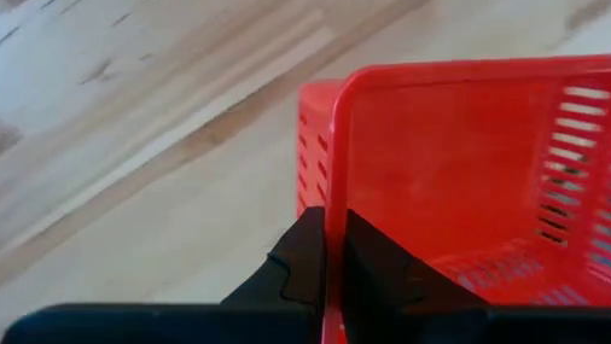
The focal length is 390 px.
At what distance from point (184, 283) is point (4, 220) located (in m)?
0.117

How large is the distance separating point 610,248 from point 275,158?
0.171 meters

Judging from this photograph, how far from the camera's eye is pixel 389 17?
0.211m

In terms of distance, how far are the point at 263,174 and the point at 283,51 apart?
0.078 metres

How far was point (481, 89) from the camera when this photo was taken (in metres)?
0.167

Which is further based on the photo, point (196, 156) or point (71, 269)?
point (71, 269)

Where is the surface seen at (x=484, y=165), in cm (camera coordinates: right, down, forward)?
(8.3, -0.3, 18.2)

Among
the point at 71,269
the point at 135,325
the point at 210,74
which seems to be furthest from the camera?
the point at 71,269

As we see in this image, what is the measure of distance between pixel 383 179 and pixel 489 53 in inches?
5.67

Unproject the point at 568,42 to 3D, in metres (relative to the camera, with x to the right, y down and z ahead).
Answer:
(0.182, -0.090, 0.268)

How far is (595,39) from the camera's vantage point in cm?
27.6

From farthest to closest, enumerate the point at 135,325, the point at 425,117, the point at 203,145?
the point at 203,145 → the point at 425,117 → the point at 135,325

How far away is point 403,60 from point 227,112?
10.8 cm

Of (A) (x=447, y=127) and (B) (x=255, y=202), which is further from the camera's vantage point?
(B) (x=255, y=202)

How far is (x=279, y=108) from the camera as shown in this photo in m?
0.220

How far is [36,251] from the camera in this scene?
0.222m

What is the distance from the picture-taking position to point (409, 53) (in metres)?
0.229

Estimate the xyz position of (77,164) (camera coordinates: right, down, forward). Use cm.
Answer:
(-11.7, -0.4, 19.8)

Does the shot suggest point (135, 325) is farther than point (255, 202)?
No

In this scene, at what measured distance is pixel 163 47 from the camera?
7.08 inches

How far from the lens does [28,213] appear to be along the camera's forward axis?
0.674 ft

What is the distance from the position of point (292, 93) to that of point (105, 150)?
0.103 meters

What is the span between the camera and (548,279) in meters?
0.182
